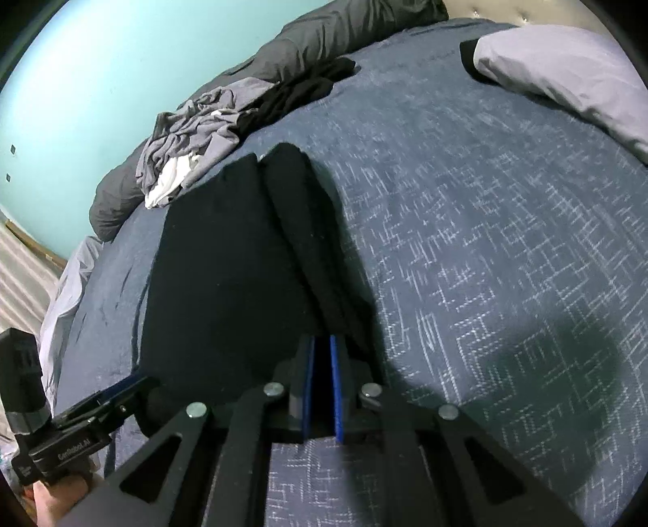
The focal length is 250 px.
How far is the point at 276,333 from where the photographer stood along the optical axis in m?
0.13

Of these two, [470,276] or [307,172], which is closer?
[470,276]

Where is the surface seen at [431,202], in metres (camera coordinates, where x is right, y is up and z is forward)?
(0.074, 0.052, 0.154)

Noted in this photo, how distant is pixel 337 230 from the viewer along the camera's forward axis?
187mm

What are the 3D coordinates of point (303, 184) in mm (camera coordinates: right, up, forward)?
(-16, 75, 188)

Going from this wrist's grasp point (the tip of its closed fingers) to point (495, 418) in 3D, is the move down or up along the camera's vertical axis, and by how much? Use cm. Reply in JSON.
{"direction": "down", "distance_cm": 2.2}

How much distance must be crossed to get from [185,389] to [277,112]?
1.681 ft

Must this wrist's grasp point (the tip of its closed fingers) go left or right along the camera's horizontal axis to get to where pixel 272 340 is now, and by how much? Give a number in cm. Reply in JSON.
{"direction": "left", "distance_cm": 2.9}

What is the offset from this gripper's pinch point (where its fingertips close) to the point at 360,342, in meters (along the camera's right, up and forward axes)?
(0.018, 0.004, -0.007)

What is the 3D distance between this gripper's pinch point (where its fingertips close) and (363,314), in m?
0.03

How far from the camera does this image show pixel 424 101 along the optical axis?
0.736 feet

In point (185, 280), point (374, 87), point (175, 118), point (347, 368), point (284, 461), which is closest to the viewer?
point (347, 368)

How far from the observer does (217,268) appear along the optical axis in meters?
0.18

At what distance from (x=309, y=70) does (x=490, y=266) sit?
1.962 ft

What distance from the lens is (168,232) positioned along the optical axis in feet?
0.84

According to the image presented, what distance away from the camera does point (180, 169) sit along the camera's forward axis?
0.52m

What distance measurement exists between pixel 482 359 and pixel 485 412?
0.081 ft

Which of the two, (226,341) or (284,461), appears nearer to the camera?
(284,461)

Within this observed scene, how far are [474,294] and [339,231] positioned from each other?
10.9 cm

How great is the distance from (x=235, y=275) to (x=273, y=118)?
17.10 inches

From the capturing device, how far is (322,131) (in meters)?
0.30

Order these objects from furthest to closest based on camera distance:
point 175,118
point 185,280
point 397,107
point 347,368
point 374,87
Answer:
point 175,118, point 374,87, point 397,107, point 185,280, point 347,368

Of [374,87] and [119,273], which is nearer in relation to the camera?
[374,87]

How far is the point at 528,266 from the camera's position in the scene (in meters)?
0.10

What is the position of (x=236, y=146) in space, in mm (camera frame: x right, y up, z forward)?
(-191, 289, 467)

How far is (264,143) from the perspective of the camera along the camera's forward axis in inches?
15.36

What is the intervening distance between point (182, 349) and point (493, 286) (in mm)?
203
